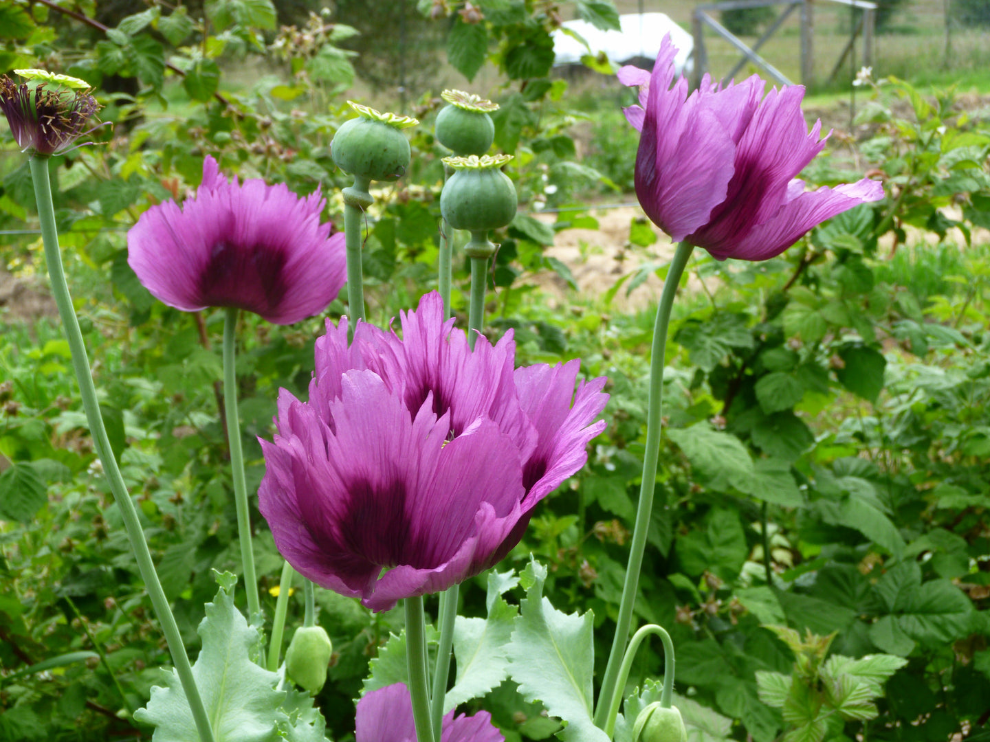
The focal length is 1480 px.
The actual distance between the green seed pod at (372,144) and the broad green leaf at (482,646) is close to 0.22 m.
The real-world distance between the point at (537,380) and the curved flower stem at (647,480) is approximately 0.08 m.
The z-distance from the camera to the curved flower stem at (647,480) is 0.54 m.
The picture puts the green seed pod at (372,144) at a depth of 0.51 m.
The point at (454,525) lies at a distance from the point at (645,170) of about 0.17 m.
